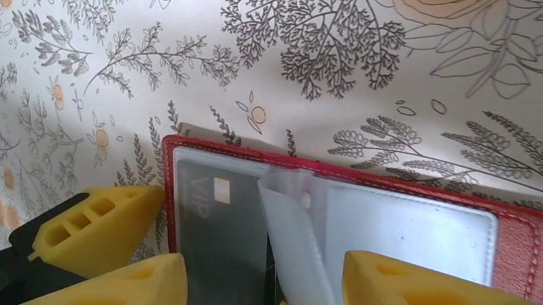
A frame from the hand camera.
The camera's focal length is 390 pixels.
Is the claw left of the leaf at <302, 261>?
Yes.
Tell me whether the wallet at <525, 236> is left or right of the leaf at <302, 261> in the image.
Right.
Would the fingertips overshoot the leaf at <302, 261> if the gripper advanced 9.7cm?
Yes.
